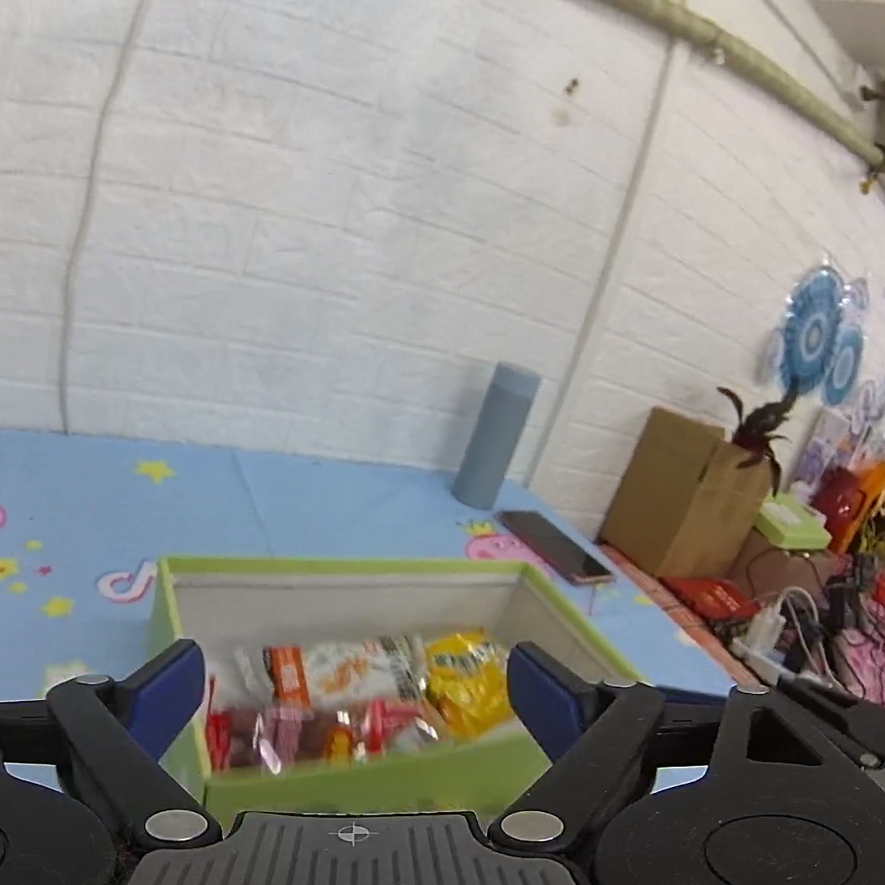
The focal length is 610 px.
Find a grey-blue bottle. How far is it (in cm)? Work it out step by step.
Location: (497, 434)
Edge pixels: (469, 505), (520, 368)
Apparent span = sqrt((520 - 469)**2 + (505 - 368)**2) = 146 px
Physical span ~ 18.8 cm
Distance = focal length * physical span / apparent span = 610 * 18.8 / 146 = 78.5 cm
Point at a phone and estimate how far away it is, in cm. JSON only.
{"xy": [553, 546], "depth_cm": 71.9}
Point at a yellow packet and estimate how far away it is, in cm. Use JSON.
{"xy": [467, 677], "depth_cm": 39.4}
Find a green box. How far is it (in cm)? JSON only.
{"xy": [349, 771], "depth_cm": 24.4}
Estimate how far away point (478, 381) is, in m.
0.803
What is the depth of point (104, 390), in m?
0.633
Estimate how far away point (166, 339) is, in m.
0.631
